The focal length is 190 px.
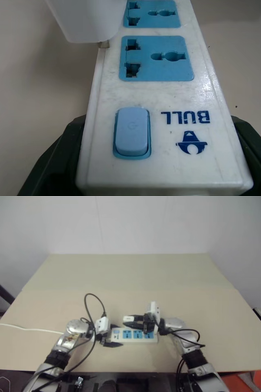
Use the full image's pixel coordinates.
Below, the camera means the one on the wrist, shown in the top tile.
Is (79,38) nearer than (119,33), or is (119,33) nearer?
(79,38)

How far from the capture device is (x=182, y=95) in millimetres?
75

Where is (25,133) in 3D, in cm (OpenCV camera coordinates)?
(-5.8, 2.0, 10.6)

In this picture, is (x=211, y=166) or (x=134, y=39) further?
(x=134, y=39)

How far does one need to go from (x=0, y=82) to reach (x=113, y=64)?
0.090m

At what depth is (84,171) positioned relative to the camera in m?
0.060

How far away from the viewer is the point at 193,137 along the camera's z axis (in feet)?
0.214

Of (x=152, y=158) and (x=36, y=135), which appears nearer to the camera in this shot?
(x=152, y=158)

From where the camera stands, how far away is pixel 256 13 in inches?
6.72

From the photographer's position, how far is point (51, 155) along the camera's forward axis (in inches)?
2.54

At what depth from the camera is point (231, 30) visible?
0.514ft

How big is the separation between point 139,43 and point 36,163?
0.216ft

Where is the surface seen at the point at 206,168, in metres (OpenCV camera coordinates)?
(0.024, 0.022, 0.060)

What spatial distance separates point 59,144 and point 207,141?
51 mm

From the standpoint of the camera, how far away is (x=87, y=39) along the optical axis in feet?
0.248

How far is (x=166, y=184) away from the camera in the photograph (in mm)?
57
